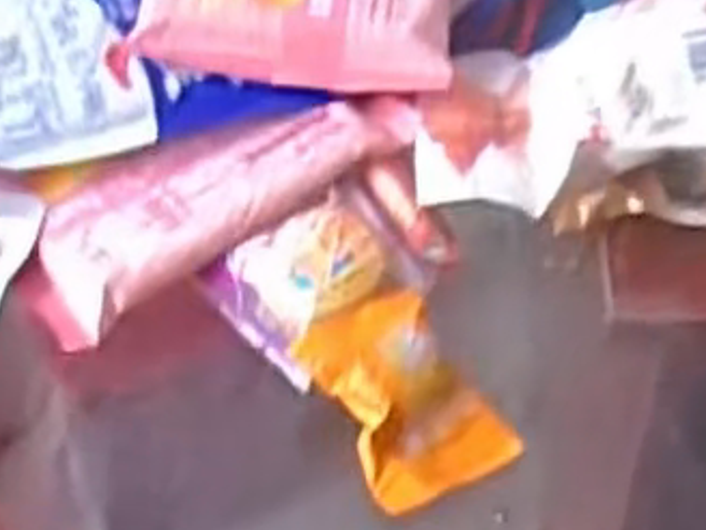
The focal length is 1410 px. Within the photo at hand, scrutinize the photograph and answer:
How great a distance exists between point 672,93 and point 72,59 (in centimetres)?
19.6

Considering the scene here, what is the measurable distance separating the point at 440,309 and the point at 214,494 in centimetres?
19.1

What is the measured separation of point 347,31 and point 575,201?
94 mm

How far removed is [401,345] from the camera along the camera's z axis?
0.413 m

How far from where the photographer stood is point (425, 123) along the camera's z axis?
0.466 meters

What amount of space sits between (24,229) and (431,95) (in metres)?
0.142

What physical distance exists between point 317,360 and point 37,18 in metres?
0.160

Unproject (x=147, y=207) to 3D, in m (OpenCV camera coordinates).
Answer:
(-0.066, -0.018, 0.453)

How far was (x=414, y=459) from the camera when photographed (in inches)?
16.13

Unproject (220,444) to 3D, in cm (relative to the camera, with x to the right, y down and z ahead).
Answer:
(-8.4, 11.4, 89.0)

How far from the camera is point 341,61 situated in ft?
1.555

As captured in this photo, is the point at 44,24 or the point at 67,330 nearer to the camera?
the point at 67,330

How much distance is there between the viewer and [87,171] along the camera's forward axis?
18.22 inches

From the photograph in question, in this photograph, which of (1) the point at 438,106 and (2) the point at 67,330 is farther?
(1) the point at 438,106

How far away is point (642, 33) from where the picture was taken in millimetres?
447

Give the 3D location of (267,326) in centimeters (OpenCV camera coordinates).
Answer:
(-2.6, 1.9, 43.9)

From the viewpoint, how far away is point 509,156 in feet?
1.514

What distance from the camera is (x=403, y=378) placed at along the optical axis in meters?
0.407

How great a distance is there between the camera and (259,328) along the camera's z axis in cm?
43.9

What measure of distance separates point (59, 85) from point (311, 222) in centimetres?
9.6
